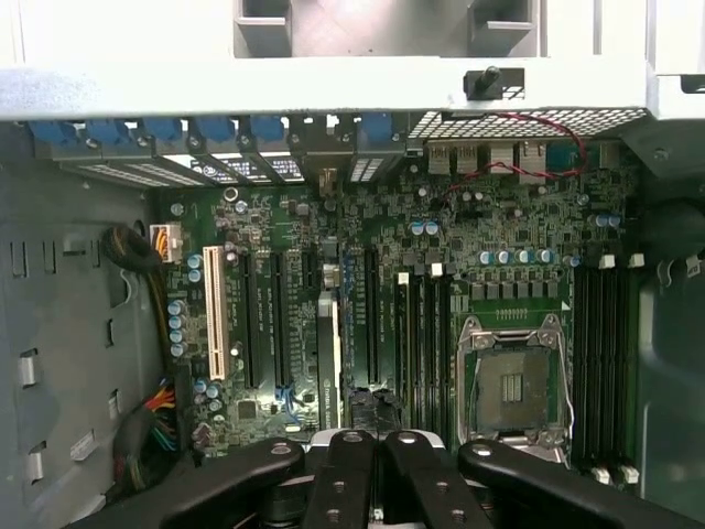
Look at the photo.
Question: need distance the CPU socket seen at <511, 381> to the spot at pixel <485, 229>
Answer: 10.7 cm

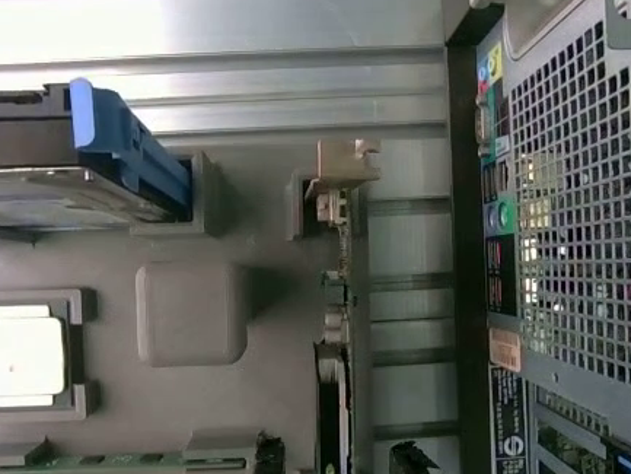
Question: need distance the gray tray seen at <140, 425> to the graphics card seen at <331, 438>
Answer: 12.2 cm

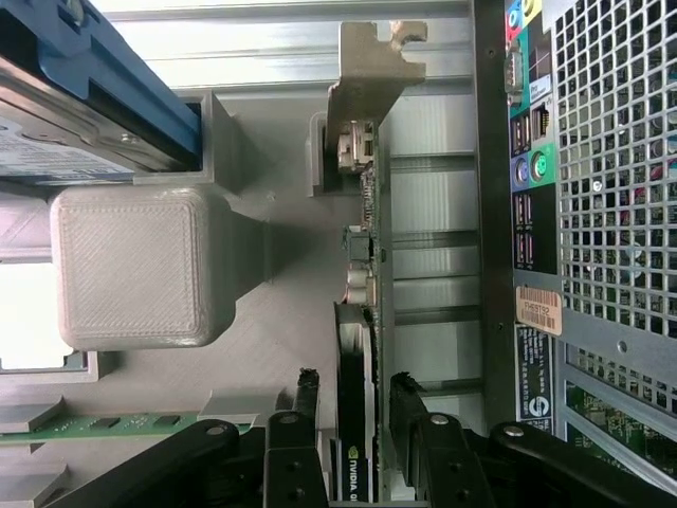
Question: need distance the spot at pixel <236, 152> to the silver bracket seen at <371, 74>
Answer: 12.6 cm

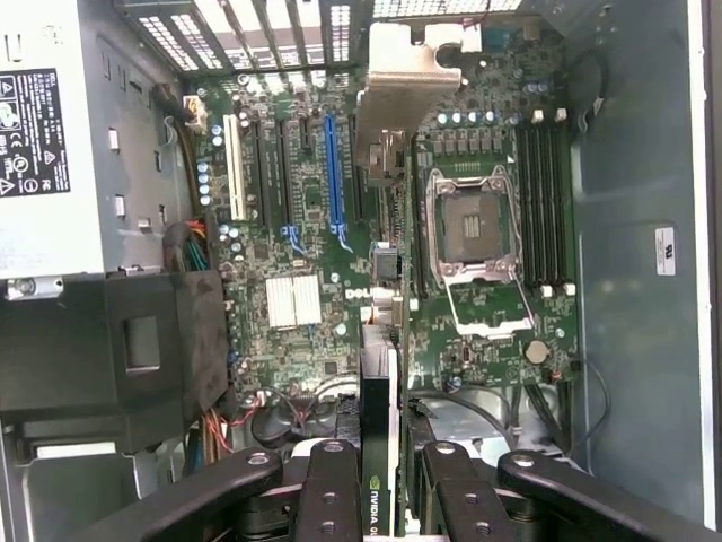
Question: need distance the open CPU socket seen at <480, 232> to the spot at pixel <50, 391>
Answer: 32.5 cm

